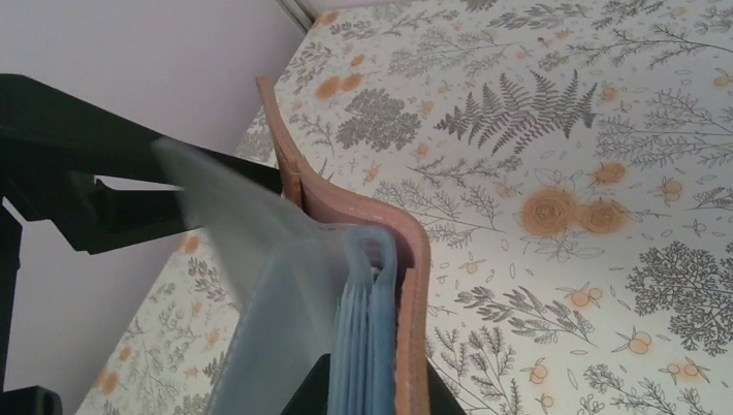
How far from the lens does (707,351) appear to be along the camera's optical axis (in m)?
0.27

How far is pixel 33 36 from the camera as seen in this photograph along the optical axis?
1.644ft

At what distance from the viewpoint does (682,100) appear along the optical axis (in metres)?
0.35

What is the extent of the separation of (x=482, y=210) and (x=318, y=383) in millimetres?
345

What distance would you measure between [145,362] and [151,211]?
485mm

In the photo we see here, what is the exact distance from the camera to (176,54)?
2.031 ft

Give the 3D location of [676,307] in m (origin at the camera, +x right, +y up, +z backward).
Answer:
(0.205, -0.066, -0.287)

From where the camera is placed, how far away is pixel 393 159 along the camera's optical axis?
0.49 m

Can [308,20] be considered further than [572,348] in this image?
Yes

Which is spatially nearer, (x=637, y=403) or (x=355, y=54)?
(x=637, y=403)

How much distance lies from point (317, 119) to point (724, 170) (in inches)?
17.25

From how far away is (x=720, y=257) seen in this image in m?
0.29

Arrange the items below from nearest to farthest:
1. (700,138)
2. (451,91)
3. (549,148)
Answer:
(700,138) → (549,148) → (451,91)

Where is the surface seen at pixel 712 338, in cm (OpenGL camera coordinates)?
(21.6, -8.1, -27.0)

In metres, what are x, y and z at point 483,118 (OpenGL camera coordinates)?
(0.118, 0.090, -0.449)

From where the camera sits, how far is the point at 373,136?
522 millimetres

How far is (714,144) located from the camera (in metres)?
0.32

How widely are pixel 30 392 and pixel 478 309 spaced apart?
303 mm

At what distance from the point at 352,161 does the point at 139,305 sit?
0.40m

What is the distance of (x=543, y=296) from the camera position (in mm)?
336

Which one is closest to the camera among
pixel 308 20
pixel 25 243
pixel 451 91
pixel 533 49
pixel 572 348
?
pixel 572 348

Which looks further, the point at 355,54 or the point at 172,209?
the point at 355,54

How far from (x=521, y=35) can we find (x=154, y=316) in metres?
0.56
